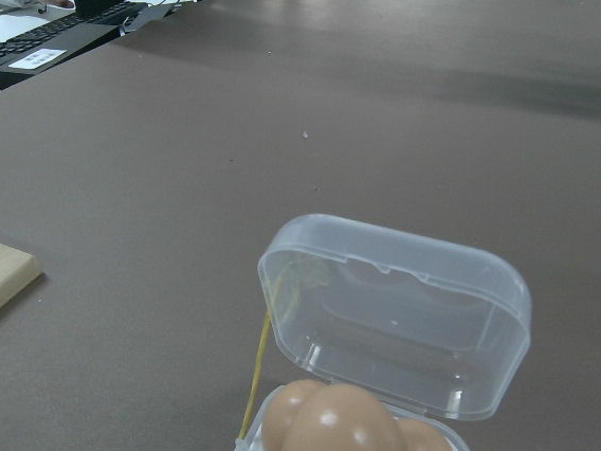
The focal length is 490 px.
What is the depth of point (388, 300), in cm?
23.3
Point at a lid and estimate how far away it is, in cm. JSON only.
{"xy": [410, 317], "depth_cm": 23.4}
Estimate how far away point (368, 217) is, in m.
0.41
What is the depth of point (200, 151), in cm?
48.9
